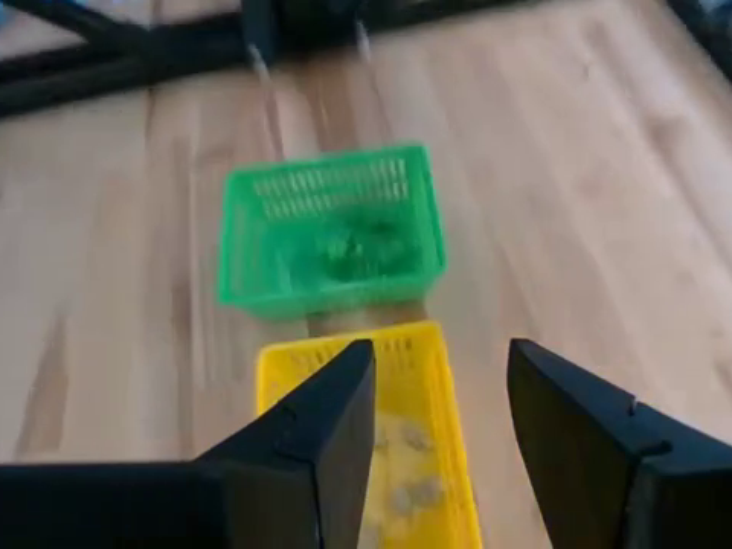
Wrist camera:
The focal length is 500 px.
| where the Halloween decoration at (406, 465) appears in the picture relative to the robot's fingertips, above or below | below |
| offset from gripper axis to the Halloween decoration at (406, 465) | left by 9mm, down by 169mm |
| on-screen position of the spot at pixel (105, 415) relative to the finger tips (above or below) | below |
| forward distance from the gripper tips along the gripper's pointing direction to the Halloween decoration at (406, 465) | 155mm |
